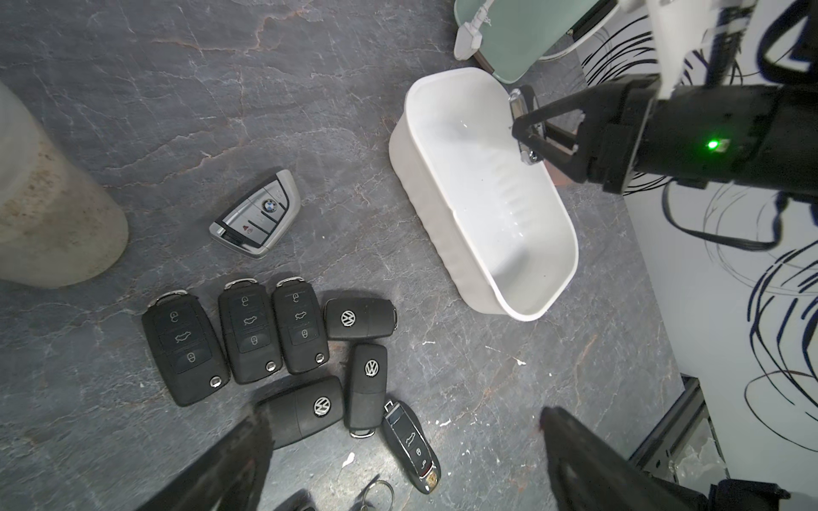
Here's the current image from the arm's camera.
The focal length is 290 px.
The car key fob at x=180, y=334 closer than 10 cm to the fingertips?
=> No
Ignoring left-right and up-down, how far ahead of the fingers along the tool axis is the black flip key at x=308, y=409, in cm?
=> 7.9
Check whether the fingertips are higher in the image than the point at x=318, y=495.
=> Yes
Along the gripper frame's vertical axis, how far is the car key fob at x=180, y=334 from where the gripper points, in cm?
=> down by 3.5
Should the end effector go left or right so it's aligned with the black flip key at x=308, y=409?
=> left
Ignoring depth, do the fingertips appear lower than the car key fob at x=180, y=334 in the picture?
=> Yes
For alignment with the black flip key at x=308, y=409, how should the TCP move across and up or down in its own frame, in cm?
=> left by 7.2 / down by 10.0
